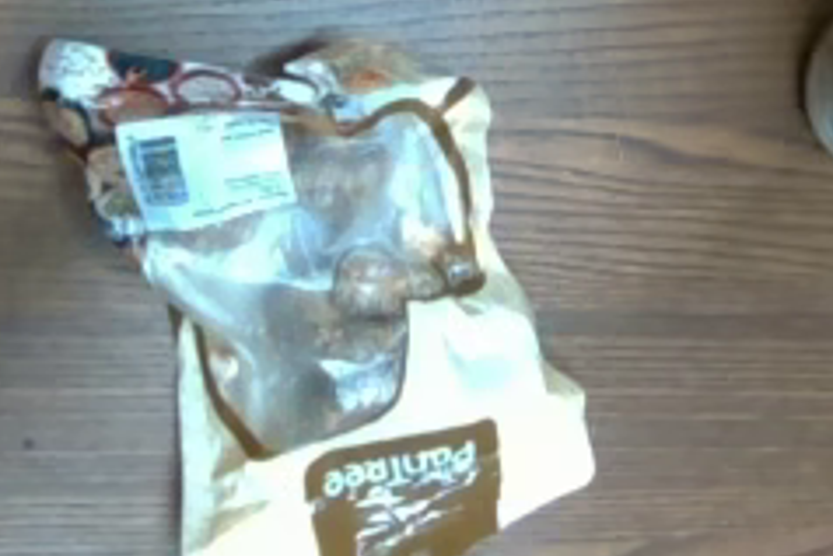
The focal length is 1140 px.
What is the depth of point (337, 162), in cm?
36.4
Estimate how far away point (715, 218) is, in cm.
43.8
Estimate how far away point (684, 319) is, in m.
0.439
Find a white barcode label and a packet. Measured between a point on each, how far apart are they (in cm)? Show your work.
White barcode label: at (208, 162), depth ≈ 34.7 cm
Packet: at (288, 180), depth ≈ 35.4 cm
Difference across the image ≈ 2.4 cm
Depth difference = 35.4 − 34.7 = 0.7 cm
Straight-line distance = √(difference across the image² + depth difference²) = √(2.4² + 0.7²) = 2.5 cm
